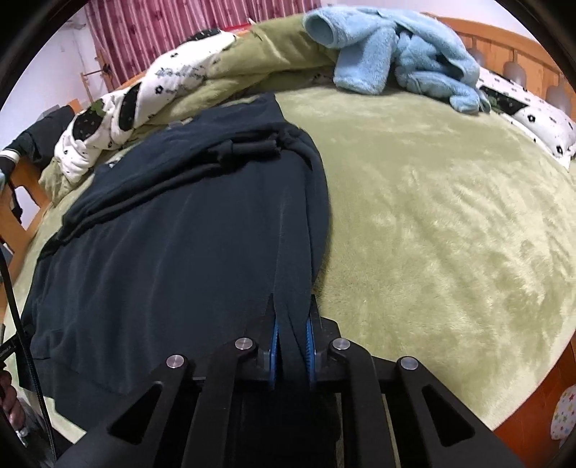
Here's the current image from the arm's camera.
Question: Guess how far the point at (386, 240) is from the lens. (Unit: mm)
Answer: 151 mm

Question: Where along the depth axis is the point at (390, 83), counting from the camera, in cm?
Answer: 44.2 cm

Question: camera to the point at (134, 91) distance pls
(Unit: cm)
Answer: 43.4 cm

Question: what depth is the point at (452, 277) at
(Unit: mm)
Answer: 121 mm

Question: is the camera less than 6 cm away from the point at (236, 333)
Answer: no

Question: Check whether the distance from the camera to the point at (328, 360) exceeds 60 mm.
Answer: yes

